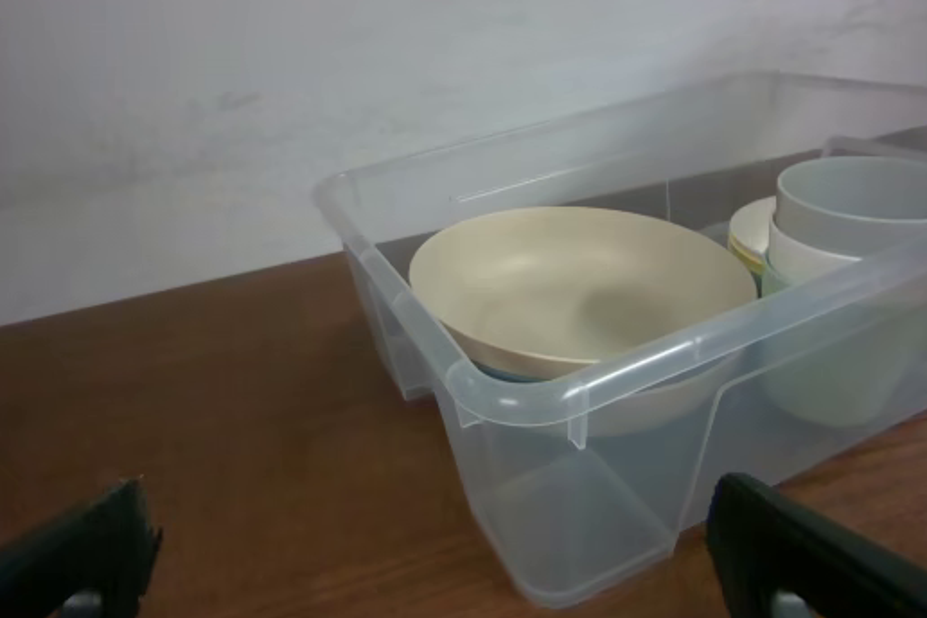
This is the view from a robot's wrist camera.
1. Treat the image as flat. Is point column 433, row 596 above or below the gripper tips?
Below
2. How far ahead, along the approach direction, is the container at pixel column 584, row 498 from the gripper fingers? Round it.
9 cm
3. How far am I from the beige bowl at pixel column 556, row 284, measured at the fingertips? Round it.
35 cm
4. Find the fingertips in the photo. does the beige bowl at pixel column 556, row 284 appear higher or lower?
Higher
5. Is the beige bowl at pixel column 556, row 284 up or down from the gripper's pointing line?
Down
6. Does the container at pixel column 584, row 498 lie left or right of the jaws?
Right
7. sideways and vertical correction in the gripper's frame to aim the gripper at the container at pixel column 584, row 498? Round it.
5 cm to the right / 9 cm down
